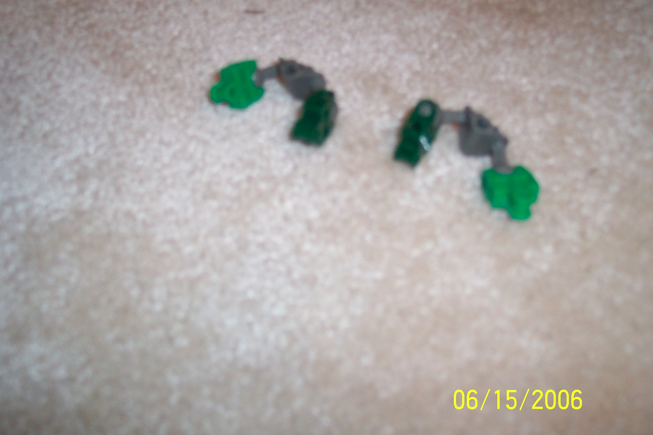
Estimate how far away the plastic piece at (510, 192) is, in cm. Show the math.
Edges: (482, 186), (538, 186)
Real size ≈ 2.8 cm
Size in the image = 538 − 482 = 56 px
Focal length ≈ 690 px
Distance from the camera = focal length × real size / size in the image = 690 × 2.8 / 56 = 34.5 cm
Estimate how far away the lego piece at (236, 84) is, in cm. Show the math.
Edges: (209, 91), (264, 91)
Real size ≈ 3.0 cm
Size in the image = 264 − 209 = 55 px
Distance from the camera = focal length × real size / size in the image = 690 × 3.0 / 55 = 37.6 cm
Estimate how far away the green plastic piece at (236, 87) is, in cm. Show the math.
Edges: (209, 91), (264, 91)
Real size ≈ 3.0 cm
Size in the image = 264 − 209 = 55 px
Distance from the camera = focal length × real size / size in the image = 690 × 3.0 / 55 = 37.6 cm
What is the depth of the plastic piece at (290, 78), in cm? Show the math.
Edges: (259, 69), (322, 89)
Real size ≈ 3.6 cm
Size in the image = √((322 − 259)² + (89 − 69)²) = 66 px
Distance from the camera = focal length × real size / size in the image = 690 × 3.6 / 66 = 37.6 cm
